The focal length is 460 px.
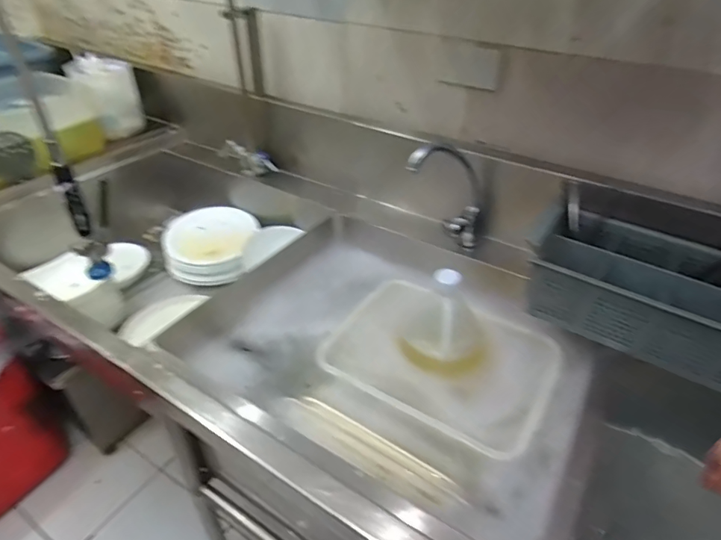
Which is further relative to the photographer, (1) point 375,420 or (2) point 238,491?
(2) point 238,491

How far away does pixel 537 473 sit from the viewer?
2.142 ft

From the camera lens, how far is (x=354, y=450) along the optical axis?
68.6 centimetres

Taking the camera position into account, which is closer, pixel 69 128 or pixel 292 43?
pixel 292 43

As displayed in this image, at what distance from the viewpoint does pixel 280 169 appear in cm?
112.2

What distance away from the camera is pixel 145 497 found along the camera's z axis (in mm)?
1388

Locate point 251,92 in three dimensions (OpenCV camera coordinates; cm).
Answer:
(-26.2, -42.3, 110.2)

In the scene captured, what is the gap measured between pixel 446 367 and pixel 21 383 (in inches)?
44.69

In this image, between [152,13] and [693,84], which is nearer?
[693,84]

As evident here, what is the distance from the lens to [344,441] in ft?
2.284

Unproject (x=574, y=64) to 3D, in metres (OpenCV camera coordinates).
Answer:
(0.343, -0.329, 0.732)

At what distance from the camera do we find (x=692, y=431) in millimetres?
714

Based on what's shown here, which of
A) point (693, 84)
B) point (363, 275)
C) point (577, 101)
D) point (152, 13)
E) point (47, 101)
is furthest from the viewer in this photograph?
point (152, 13)

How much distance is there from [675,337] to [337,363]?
52.1 cm

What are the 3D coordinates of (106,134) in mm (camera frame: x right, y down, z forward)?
(-660, -353, 1199)

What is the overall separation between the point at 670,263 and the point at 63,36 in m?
1.908

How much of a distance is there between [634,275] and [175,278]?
979 millimetres

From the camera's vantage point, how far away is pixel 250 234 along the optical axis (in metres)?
1.161

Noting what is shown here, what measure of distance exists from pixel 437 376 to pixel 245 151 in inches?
29.64

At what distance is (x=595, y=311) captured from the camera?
0.694 meters

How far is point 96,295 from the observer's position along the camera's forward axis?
2.991 feet

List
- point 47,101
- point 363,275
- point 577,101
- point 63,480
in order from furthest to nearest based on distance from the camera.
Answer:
1. point 63,480
2. point 47,101
3. point 363,275
4. point 577,101

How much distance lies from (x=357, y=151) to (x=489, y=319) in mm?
466
